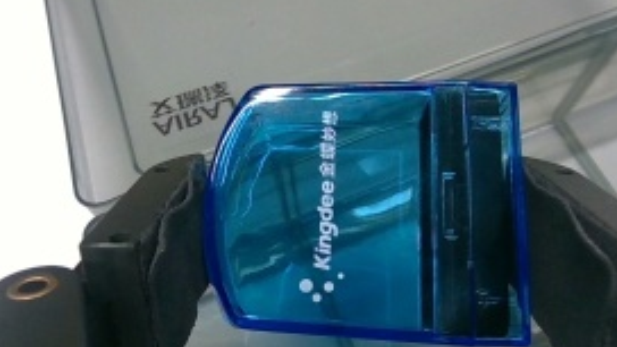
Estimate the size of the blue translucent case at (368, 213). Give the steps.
Actual size ≈ 6.2 cm
Opposite edges: (207, 213), (522, 213)
Apparent size = 522 - 207 = 315 px
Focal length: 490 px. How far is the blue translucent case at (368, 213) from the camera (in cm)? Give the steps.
Distance from the camera = focal length · actual size / apparent size = 490 · 6.2 / 315 = 9.6 cm
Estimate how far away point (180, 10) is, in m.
0.191
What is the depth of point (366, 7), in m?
0.190
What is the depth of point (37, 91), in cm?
17.7
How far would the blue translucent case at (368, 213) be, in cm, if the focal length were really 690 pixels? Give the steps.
Distance from the camera = focal length · actual size / apparent size = 690 · 6.2 / 315 = 13.6 cm
